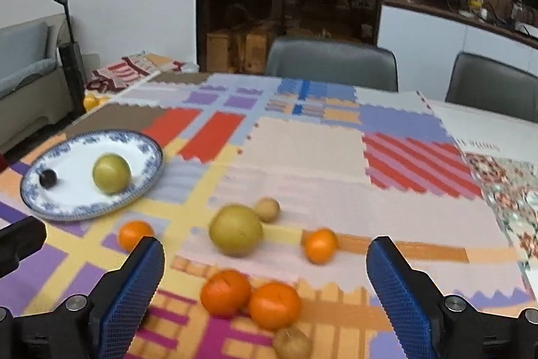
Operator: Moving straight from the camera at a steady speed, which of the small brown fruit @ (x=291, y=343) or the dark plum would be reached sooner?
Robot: The small brown fruit.
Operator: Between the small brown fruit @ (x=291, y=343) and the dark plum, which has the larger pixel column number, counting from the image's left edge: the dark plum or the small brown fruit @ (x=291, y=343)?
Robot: The small brown fruit.
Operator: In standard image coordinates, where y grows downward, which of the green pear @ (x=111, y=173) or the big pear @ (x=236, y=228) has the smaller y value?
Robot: The green pear.
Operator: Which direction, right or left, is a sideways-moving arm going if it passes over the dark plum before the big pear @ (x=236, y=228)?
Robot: Right.
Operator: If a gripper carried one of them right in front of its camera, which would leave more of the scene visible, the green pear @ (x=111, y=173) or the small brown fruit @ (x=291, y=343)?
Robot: The small brown fruit.
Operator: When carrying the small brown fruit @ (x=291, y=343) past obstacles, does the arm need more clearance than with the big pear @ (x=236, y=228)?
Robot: No.
